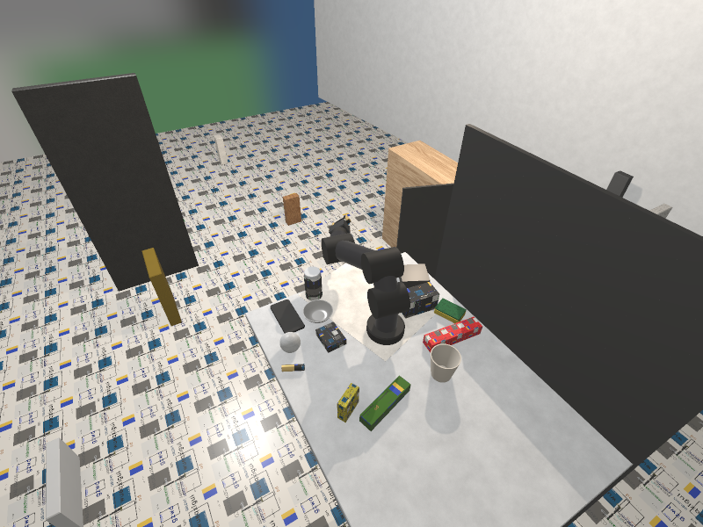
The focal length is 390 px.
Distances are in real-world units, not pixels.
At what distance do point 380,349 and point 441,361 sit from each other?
0.645 feet

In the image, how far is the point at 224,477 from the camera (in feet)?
6.120

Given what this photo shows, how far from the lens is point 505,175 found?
1.354m

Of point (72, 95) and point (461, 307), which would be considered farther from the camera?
point (72, 95)

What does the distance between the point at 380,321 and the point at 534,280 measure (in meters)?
0.581

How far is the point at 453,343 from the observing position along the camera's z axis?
4.294ft

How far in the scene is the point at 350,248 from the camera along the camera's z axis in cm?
134.1

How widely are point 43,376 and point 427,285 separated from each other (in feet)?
7.534

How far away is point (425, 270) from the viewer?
1.534 meters

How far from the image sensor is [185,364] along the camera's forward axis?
2.337 meters

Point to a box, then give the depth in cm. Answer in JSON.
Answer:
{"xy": [330, 336], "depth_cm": 129.5}

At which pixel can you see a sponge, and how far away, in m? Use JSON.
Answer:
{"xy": [450, 311], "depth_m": 1.382}

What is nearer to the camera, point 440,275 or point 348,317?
point 348,317

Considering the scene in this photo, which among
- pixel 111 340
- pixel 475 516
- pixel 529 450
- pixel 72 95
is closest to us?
pixel 475 516

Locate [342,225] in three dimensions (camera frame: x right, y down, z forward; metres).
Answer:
(-0.036, -0.149, 1.535)

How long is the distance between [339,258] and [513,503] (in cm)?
86.3

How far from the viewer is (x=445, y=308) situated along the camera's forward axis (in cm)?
139.2

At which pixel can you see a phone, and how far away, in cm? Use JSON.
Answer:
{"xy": [286, 316], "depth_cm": 138.7}

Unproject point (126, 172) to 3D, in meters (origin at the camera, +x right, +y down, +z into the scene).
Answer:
(-1.356, -0.547, 2.366)

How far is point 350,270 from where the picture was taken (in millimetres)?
1587
